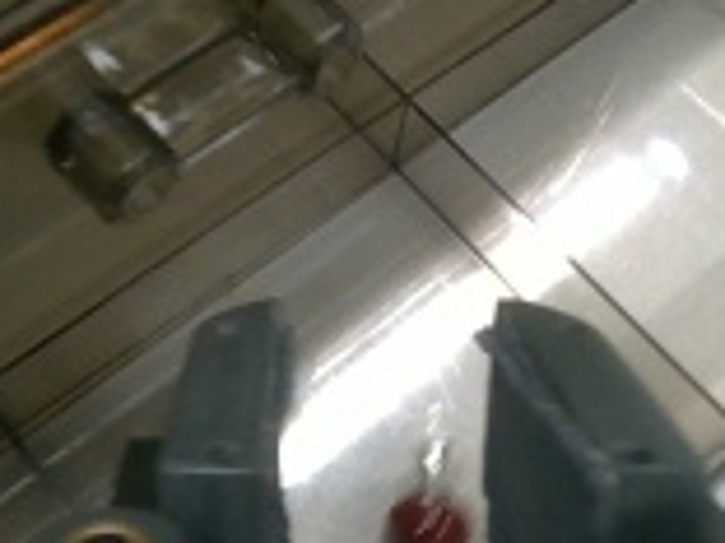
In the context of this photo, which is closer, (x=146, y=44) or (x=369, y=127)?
(x=146, y=44)

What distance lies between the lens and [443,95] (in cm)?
16.6

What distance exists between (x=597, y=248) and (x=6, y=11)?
10.2cm

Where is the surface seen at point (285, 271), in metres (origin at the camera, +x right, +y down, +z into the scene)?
(-0.012, 0.000, 0.154)

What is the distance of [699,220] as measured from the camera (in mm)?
164

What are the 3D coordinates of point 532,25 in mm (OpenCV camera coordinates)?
(28, -41, 173)

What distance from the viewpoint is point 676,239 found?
0.162m

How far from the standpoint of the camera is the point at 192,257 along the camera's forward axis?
152mm

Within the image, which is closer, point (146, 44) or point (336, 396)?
point (146, 44)

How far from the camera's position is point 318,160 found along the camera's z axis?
161mm

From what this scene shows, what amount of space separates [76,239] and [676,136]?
0.098 meters

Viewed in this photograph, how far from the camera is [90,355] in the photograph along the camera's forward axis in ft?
0.471

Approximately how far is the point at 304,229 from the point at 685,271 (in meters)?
0.059

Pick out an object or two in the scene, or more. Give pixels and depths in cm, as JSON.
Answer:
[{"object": "small red component", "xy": [429, 526], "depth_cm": 13.6}]

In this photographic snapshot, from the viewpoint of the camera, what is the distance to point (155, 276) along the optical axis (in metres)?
0.150

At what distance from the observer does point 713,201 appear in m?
0.166
